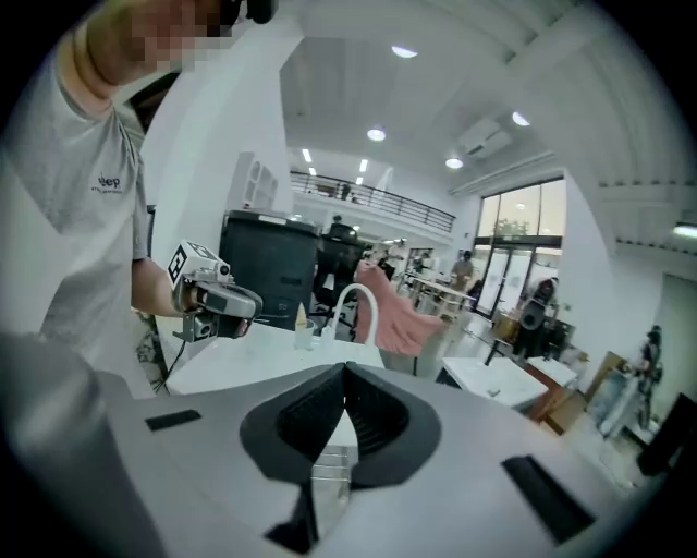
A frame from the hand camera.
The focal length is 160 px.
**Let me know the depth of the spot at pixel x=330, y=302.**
170 cm.

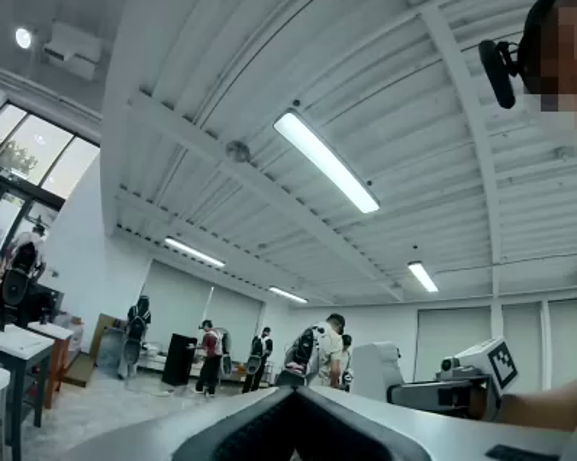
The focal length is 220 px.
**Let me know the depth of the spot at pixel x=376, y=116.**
157 cm.

